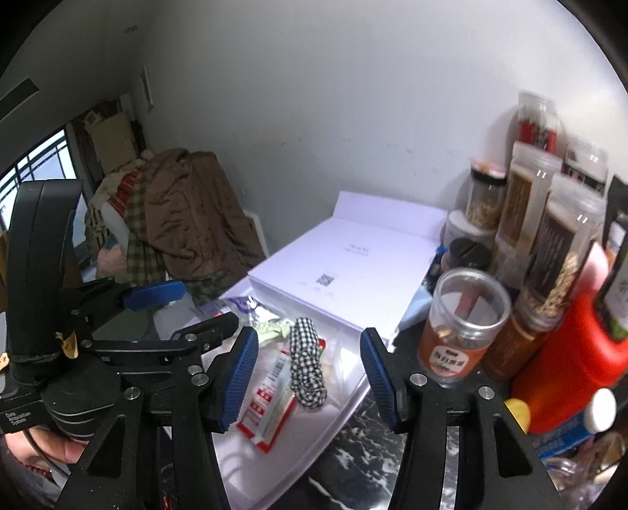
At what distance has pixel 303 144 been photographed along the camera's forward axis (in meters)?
0.521

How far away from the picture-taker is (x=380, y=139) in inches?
14.96

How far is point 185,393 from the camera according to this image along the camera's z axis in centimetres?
6.4

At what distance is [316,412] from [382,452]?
8.6cm

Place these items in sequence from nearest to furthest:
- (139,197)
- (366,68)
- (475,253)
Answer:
(475,253), (366,68), (139,197)

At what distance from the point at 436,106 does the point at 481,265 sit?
249 mm

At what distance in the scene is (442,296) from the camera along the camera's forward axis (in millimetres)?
224

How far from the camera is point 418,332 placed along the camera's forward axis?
0.296 m

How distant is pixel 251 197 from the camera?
0.834 m

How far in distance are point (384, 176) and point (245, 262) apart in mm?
586

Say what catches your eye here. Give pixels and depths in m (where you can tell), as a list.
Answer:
- red plastic bottle (568, 372)
- barred window (42, 161)
- black marble-patterned desk (353, 462): 0.182 m

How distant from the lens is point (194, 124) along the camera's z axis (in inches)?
34.25

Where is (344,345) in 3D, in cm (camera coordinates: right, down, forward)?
(4.2, 9.5, 28.2)

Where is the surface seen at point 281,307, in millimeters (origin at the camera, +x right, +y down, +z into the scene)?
(-39, 55, 333)

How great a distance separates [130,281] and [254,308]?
0.554 m

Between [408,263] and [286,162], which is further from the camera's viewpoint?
[286,162]

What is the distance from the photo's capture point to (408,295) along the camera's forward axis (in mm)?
272
